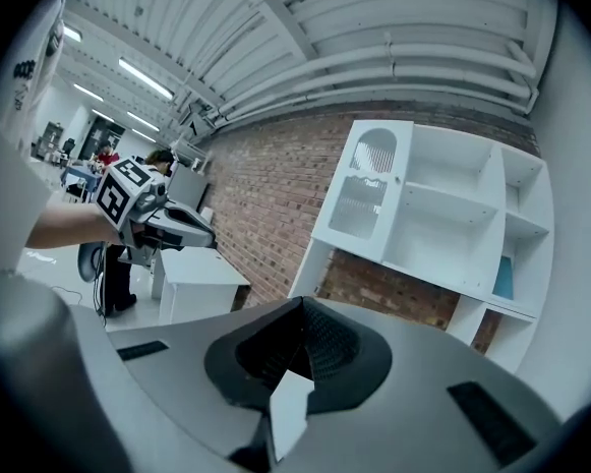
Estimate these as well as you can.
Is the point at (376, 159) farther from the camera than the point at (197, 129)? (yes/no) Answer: no
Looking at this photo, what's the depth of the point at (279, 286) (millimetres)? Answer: 1100
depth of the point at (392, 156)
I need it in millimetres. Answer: 529
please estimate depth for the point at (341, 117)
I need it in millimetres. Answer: 1073
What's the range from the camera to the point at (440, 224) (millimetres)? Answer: 564
